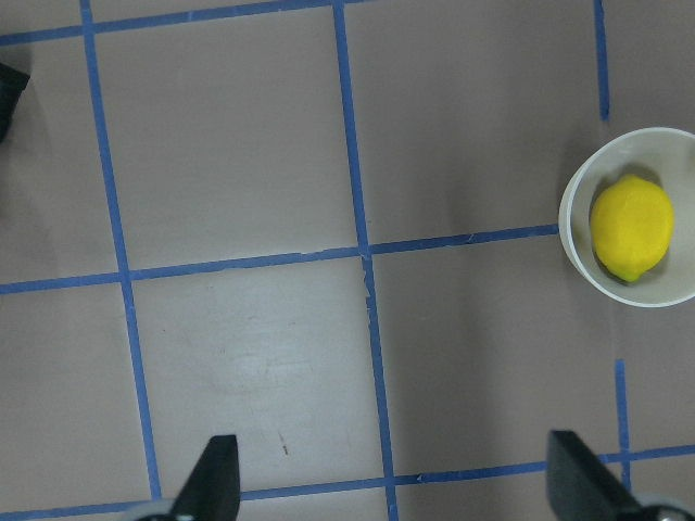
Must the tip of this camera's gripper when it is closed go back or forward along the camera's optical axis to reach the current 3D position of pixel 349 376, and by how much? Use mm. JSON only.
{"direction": "forward", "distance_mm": 347}

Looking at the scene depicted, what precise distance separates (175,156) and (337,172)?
158mm

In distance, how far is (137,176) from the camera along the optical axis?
0.490 metres

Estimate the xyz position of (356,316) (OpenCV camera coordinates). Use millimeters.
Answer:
(6, 54, 501)

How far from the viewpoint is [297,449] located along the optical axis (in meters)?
0.514

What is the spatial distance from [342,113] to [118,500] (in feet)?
1.497

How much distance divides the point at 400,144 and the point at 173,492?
422mm

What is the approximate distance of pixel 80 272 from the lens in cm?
49.9

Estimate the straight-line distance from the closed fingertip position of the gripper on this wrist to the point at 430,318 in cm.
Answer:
34.7

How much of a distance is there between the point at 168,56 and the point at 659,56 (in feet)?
1.535

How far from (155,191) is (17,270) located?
16.1 cm

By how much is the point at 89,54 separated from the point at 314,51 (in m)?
0.215

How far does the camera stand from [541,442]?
1.678 feet

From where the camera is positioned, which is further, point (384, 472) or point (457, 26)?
point (384, 472)

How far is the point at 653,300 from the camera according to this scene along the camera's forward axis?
0.435 metres

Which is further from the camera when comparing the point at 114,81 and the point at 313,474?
the point at 313,474

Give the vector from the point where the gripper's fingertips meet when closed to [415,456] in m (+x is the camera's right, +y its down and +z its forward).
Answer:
(0.054, 0.140, 0.354)

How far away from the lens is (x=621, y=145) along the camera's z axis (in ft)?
1.440

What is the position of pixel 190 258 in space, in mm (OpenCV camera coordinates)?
(-158, -4, 497)

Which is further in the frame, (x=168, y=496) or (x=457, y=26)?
(x=168, y=496)

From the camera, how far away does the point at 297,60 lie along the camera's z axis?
0.480 m

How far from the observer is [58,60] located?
48.1cm

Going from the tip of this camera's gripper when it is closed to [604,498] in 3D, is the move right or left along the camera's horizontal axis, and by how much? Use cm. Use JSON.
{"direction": "right", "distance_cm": 4.4}

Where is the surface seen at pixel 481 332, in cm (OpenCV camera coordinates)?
(13.1, 7.0, 50.2)

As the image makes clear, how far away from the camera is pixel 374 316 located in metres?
0.501
